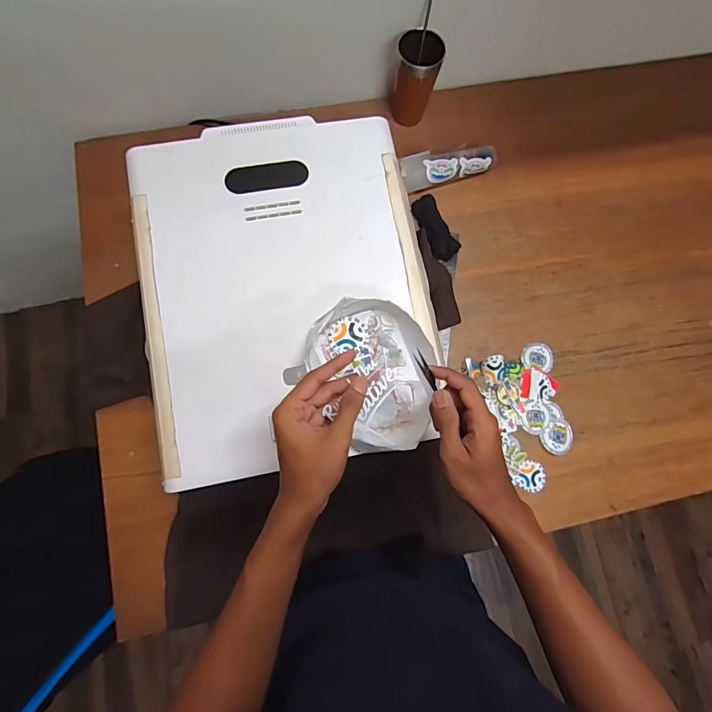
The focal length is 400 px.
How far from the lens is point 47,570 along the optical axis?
35.93 inches

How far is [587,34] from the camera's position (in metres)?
1.018

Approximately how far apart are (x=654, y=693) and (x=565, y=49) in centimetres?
134.9

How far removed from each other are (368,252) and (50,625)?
3.526 feet

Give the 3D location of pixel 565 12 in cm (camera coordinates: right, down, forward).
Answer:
(52.8, -86.8, 101.5)

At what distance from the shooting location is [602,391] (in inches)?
29.24

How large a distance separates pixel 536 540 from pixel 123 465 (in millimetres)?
624

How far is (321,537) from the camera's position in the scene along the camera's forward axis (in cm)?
70.3

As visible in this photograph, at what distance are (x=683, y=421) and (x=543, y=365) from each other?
0.272 meters

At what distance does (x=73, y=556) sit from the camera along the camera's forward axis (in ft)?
3.118

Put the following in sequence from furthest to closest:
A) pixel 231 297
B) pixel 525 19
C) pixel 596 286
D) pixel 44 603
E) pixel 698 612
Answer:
pixel 698 612 > pixel 525 19 > pixel 44 603 > pixel 596 286 > pixel 231 297

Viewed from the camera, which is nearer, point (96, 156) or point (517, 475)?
point (517, 475)

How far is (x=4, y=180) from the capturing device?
144.5cm

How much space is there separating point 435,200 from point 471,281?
0.573ft

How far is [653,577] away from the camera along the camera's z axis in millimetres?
1446

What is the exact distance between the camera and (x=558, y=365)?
0.750 meters

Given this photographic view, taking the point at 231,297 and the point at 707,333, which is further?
the point at 707,333

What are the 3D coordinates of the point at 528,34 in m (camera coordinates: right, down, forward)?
(0.462, -0.860, 1.075)

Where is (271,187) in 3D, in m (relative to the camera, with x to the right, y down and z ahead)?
(-0.127, -0.252, 0.600)

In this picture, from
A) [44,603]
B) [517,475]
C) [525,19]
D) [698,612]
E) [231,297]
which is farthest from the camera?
[698,612]

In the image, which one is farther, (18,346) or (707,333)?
(18,346)

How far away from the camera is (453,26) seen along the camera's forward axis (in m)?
1.054

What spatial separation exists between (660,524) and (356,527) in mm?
1379
